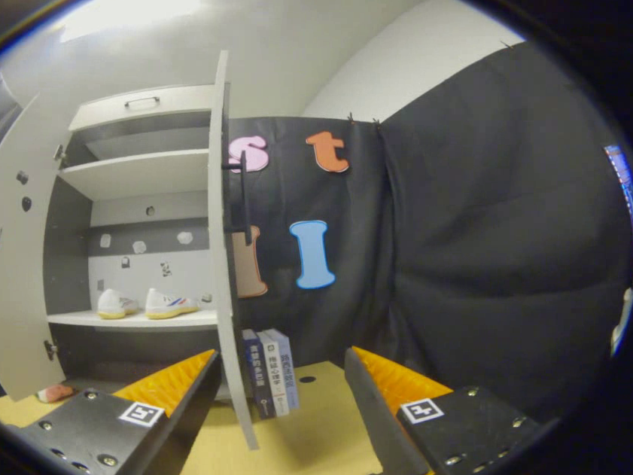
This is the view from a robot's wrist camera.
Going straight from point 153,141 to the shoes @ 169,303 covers 60.6 centimeters.
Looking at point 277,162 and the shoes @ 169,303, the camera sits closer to the shoes @ 169,303.
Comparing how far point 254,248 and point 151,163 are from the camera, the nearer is point 151,163.
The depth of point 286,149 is 111.5 centimeters.
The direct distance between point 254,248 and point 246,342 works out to 52.9 centimeters.
